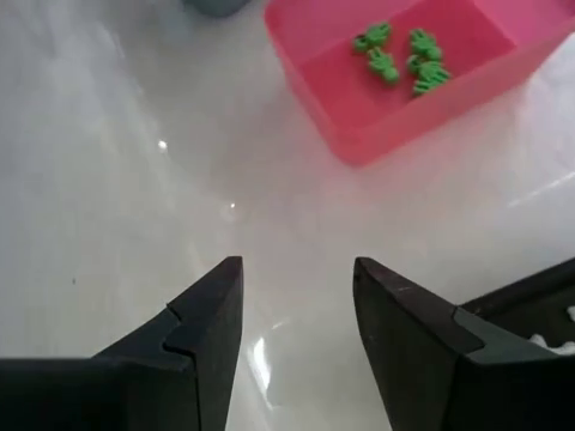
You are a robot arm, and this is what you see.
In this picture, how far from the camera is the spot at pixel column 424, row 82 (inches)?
11.8
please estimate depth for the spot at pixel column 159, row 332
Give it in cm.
6.5
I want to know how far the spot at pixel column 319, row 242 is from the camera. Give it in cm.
28.3
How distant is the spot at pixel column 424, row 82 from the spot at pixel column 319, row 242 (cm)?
14.7
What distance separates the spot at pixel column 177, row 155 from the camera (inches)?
12.8
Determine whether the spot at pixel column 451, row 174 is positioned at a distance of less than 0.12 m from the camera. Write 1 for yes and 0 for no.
0
